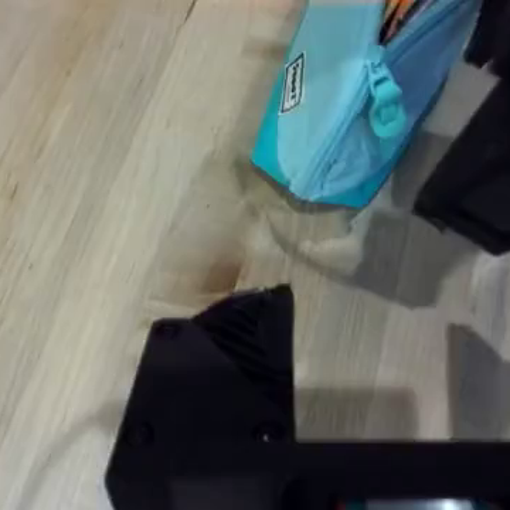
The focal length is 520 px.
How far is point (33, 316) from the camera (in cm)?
29.2
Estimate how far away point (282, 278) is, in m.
0.30
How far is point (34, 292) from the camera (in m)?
0.30
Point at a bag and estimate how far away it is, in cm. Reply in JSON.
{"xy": [343, 114], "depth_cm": 25.3}
